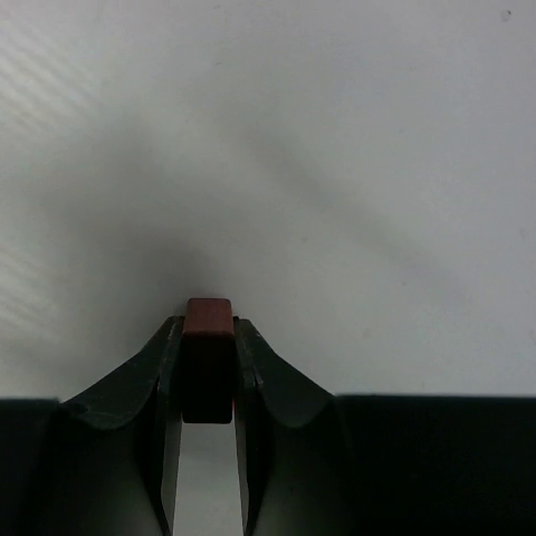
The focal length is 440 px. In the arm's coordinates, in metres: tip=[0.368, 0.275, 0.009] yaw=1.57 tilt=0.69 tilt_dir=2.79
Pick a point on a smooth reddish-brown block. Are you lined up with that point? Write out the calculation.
Smooth reddish-brown block: pixel (209, 317)
Going straight down, the gripper lands at: (207, 327)
Gap right in the image ≈ -0.003 m
Gap up in the image ≈ 0.008 m
Image right, in the arm's axes = (cos(yaw), sin(yaw)) = (cos(1.57), sin(1.57)) = (0.001, 1.000)
Image up, in the arm's axes = (-sin(yaw), cos(yaw)) = (-1.000, 0.001)
Move = gap right × image right + gap up × image up = -0.003 × (0.001, 1.000) + 0.008 × (-1.000, 0.001) = (-0.008, -0.003) m
Target = tip + move = (0.368, 0.275) + (-0.008, -0.003) = (0.360, 0.272) m
Length of the move = √((-0.008)² + (-0.003)²) = 0.009 m
Lined up (within 0.02 m)? 0.009 < 0.02, so yes
